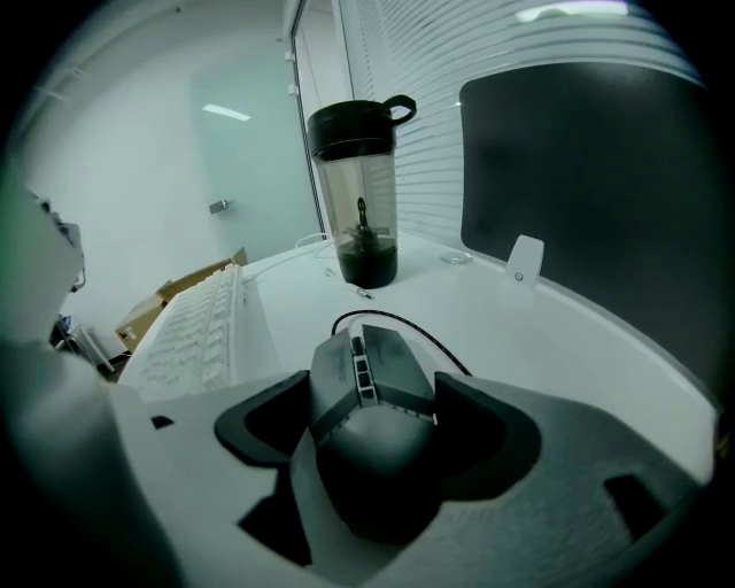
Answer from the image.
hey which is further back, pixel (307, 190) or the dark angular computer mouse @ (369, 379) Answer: Pixel (307, 190)
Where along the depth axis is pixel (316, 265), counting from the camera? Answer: 30.0 cm
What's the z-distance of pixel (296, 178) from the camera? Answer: 117.3 cm
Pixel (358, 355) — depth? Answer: 10.8 cm
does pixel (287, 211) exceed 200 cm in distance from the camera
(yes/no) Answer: No
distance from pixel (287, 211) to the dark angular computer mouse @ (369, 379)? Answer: 152.9 cm
